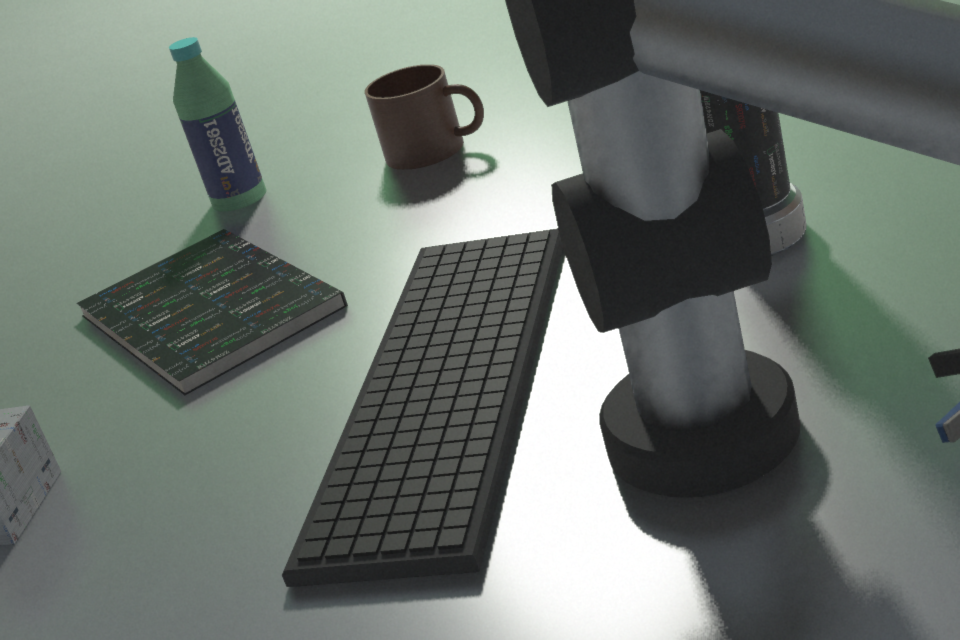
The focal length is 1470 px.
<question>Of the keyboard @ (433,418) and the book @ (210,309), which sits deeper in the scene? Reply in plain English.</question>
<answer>Between the book @ (210,309) and the keyboard @ (433,418), the one that lies farther from the camera is the book.</answer>
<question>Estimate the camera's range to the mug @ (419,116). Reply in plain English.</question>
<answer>The distance between the lens and the mug @ (419,116) is 1.47 metres.</answer>
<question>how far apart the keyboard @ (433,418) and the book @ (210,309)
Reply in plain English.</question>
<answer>The distance separating the keyboard @ (433,418) and the book @ (210,309) is roughly 0.33 metres.</answer>
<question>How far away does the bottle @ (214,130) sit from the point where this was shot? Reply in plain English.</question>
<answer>The bottle @ (214,130) sits 1.48 metres from the camera.</answer>
